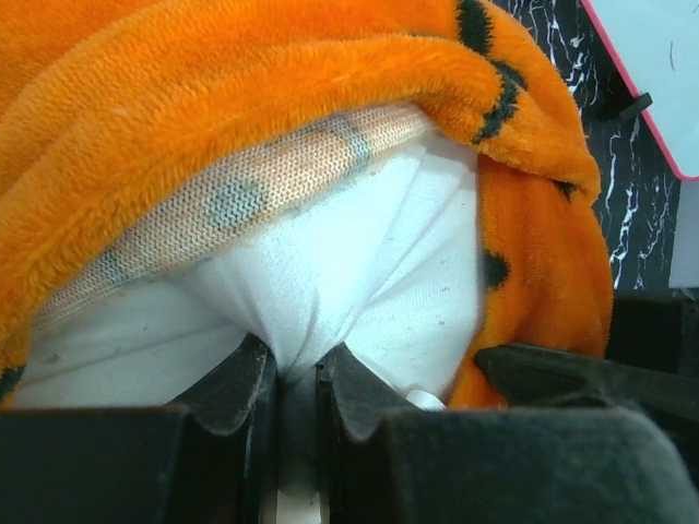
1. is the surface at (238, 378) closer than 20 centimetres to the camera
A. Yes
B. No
A
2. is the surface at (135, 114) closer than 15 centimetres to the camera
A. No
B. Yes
B
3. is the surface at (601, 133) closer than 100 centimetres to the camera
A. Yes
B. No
A
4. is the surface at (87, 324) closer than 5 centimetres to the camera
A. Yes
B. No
B
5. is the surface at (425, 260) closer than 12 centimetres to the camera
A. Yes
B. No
B
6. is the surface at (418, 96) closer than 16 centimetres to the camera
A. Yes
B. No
A
